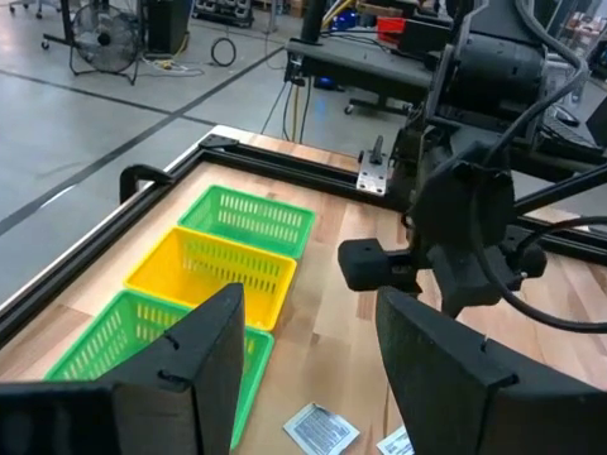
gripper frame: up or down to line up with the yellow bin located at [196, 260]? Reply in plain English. To aim directly at the yellow bin located at [196, 260], the end effector must shift, in its own frame, down.
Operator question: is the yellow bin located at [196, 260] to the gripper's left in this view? Yes
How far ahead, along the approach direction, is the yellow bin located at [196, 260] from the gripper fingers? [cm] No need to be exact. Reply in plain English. The approach-axis offset between the TCP and the yellow bin located at [196, 260] is 36 centimeters.
